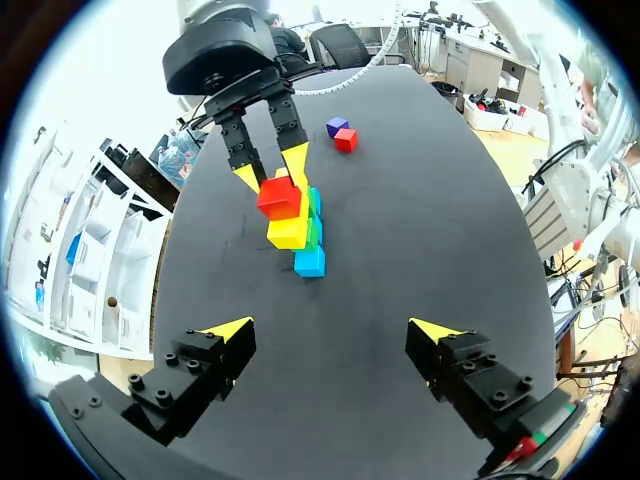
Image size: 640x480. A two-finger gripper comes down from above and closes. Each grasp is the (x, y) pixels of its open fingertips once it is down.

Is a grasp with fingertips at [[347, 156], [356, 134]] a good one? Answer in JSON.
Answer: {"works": true}

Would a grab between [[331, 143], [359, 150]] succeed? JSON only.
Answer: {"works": true}

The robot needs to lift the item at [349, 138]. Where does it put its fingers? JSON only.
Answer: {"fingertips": [[331, 145], [362, 141]]}

